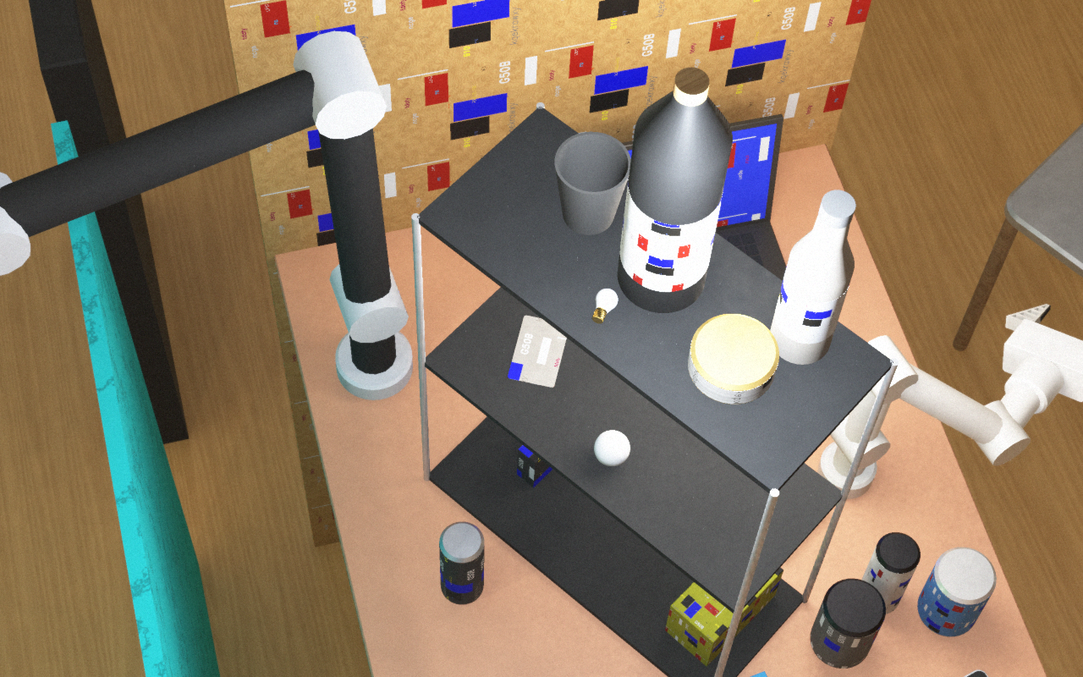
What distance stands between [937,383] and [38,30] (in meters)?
1.28

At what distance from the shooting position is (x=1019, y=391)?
7.815 feet

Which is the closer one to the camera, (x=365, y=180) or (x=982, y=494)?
(x=365, y=180)

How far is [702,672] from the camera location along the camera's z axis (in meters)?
2.34

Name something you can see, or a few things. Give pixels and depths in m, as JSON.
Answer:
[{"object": "bulb", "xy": [604, 304], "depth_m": 1.890}]

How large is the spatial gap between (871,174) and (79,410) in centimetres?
161.3

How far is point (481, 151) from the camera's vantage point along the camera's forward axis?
2.55 meters

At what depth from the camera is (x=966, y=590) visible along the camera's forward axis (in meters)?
2.29

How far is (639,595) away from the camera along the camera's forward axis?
2.38 metres

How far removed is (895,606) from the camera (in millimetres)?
2378

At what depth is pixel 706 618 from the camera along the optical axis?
7.504 feet

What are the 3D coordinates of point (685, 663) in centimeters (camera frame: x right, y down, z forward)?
(17.4, 39.2, 234.1)

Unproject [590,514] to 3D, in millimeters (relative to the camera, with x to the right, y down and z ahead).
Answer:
(61, 221, 2437)

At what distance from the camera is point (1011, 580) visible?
345.4cm

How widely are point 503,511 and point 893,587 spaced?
1.606ft

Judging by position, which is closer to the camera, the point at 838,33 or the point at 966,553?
the point at 966,553

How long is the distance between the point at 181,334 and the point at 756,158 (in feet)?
4.84
